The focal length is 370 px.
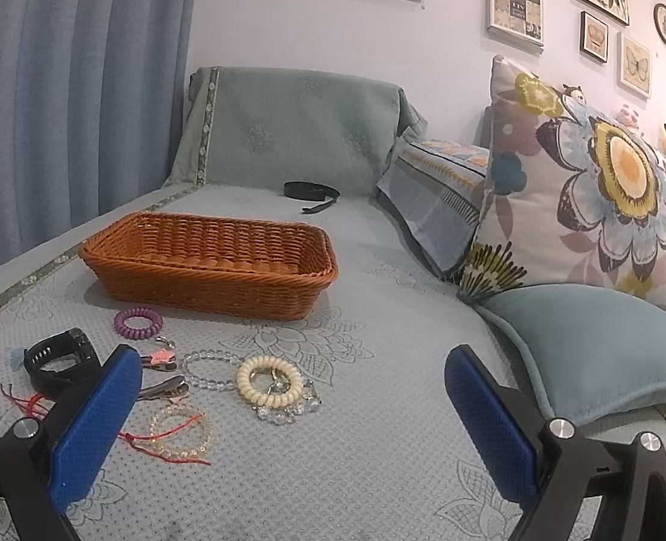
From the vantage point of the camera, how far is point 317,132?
4.105ft

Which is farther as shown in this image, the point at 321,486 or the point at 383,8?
the point at 383,8

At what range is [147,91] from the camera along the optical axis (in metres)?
1.017

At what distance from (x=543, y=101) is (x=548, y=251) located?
0.220 meters

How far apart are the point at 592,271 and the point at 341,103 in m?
1.050

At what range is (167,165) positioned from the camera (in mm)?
1251

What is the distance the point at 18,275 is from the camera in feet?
1.306

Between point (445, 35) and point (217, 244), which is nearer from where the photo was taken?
point (217, 244)

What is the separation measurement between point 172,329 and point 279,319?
0.118 meters

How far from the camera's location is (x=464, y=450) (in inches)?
10.25

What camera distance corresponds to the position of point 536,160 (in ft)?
1.487

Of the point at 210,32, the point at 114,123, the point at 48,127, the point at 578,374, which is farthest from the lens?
the point at 210,32

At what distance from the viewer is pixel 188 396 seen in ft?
0.893

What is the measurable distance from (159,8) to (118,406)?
4.511ft

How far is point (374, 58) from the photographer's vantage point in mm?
1317

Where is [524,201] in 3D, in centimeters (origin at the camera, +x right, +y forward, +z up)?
(27.5, 47.2, 9.3)

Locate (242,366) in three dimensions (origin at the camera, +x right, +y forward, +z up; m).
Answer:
(-0.074, 0.298, -0.081)

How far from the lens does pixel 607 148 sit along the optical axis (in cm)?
43.9

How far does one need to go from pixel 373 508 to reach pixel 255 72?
1.370 m

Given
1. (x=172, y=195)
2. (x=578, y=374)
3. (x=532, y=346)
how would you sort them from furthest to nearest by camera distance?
(x=172, y=195) > (x=532, y=346) > (x=578, y=374)

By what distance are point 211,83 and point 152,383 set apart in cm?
125.2

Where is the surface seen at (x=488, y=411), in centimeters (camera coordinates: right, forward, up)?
(4.0, 8.4, -3.6)
